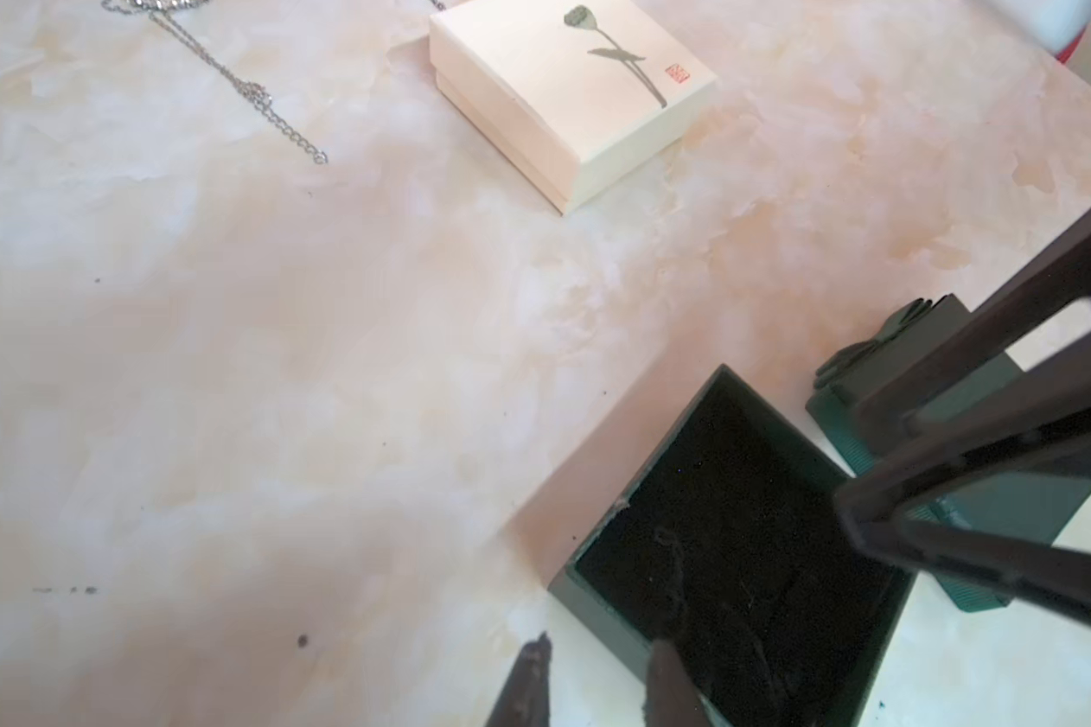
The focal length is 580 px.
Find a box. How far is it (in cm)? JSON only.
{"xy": [562, 71], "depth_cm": 23.4}
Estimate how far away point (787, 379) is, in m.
0.233
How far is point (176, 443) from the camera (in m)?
0.171
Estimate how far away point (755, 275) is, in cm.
25.5
